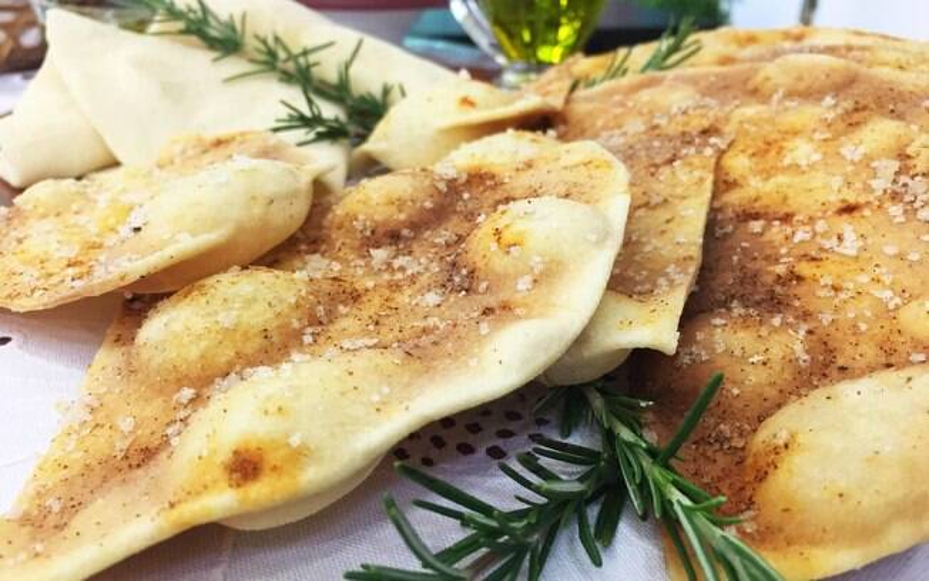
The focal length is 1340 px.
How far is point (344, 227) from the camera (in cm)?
42.6
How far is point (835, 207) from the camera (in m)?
0.41
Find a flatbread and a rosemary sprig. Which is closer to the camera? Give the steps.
Flatbread: pixel (661, 202), depth ≈ 42.2 cm
Rosemary sprig: pixel (321, 89), depth ≈ 56.1 cm
Comparison: 42.2 < 56.1
Closer: flatbread
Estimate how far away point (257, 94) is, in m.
0.55
